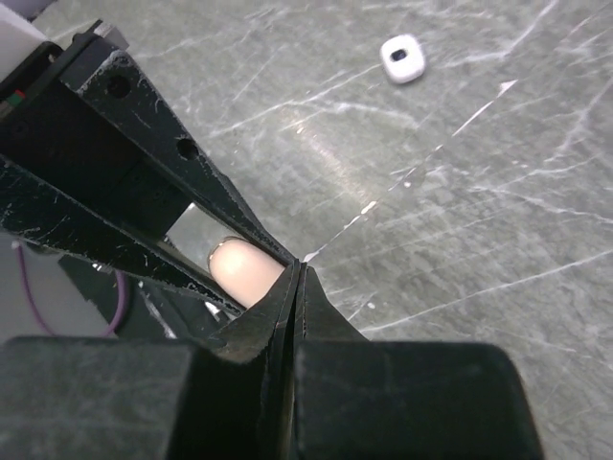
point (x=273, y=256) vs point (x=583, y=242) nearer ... point (x=273, y=256)
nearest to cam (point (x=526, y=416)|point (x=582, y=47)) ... point (x=526, y=416)
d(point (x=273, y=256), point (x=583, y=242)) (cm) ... 38.4
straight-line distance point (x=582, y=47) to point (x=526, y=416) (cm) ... 53.9
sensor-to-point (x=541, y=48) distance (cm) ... 43.1
